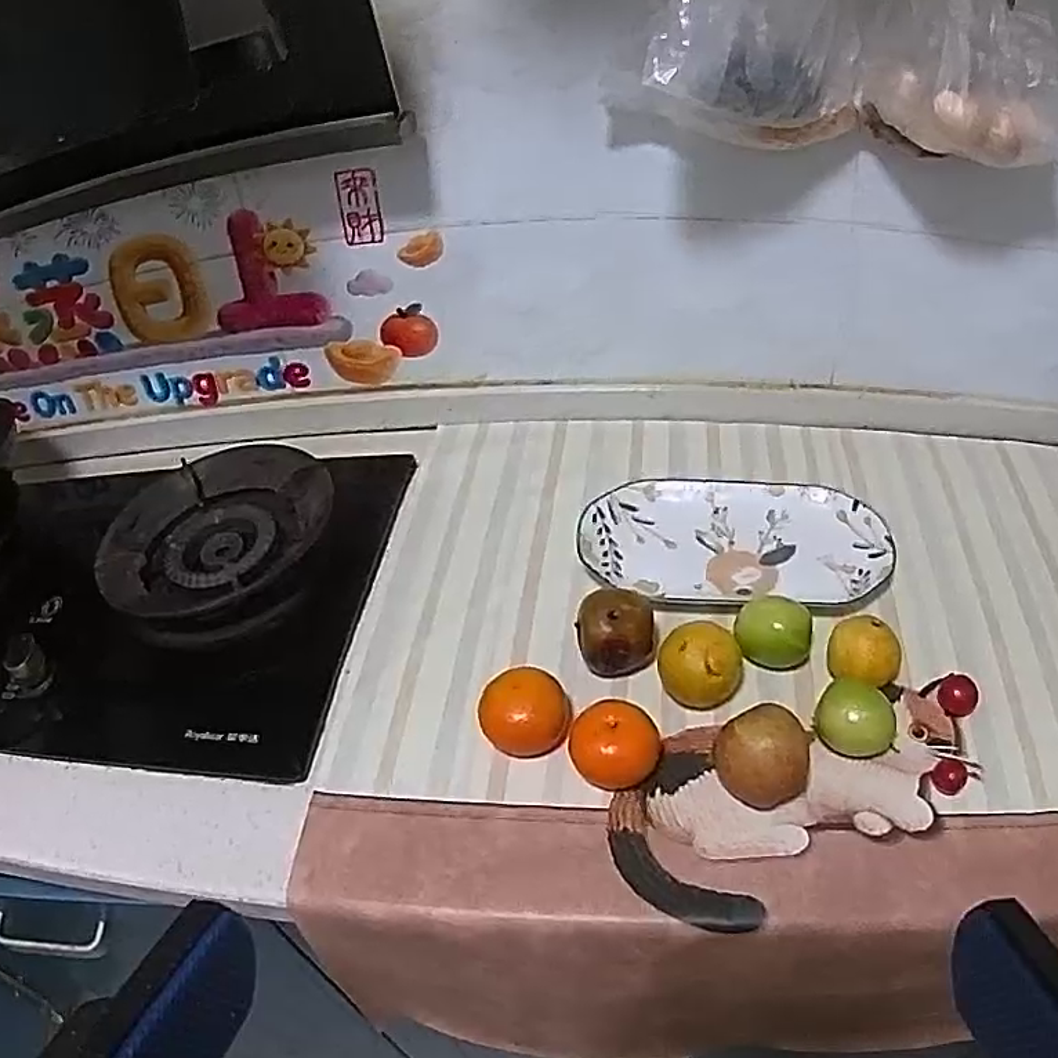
How long is the patterned oval plate, measured along its longest visible side? Report lengths in centimeters. -> 28.2 centimetres
What is the distance between the camera and the black gas hob? Report lengths in centimeters. -> 65.8 centimetres
